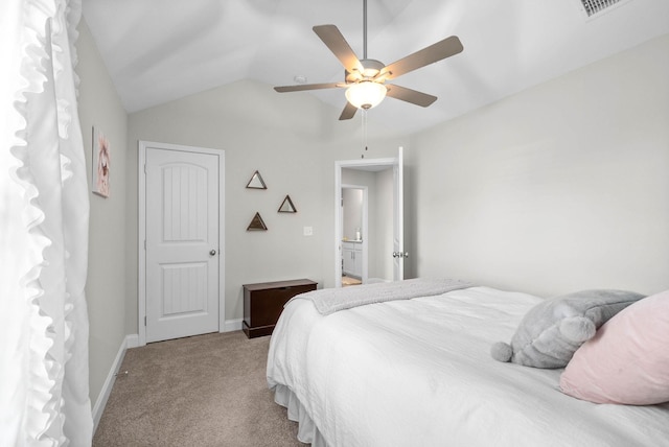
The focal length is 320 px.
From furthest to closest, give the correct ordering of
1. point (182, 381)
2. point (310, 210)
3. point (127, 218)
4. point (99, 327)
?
point (310, 210) → point (127, 218) → point (182, 381) → point (99, 327)

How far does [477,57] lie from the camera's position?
2.58 m

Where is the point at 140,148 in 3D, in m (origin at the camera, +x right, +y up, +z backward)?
(-1.95, 0.75, -3.20)

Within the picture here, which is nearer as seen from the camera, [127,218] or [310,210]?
[127,218]

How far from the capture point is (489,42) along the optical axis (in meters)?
2.39

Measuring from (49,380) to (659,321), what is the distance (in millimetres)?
1607

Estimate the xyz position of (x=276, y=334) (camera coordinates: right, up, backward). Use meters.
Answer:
(-0.38, -0.72, -2.07)

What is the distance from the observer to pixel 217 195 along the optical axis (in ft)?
11.7

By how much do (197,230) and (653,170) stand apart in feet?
12.6

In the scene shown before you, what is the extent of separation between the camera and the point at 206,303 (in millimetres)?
3514

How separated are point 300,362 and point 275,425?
0.53 metres

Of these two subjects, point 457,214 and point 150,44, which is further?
point 457,214

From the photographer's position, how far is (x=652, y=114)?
2.01 meters

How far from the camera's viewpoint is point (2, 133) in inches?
32.5

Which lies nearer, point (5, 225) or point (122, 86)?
point (5, 225)

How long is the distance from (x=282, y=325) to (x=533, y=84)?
2.78 meters

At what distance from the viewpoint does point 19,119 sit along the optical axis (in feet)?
2.77

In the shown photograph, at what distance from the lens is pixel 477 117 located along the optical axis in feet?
10.5

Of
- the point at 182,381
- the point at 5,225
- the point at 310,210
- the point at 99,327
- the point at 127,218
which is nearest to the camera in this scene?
the point at 5,225

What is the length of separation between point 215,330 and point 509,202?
10.8 ft

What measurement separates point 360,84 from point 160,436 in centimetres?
237

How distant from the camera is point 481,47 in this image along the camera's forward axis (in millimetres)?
2451

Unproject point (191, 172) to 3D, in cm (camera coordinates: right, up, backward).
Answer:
(-155, 55, -345)
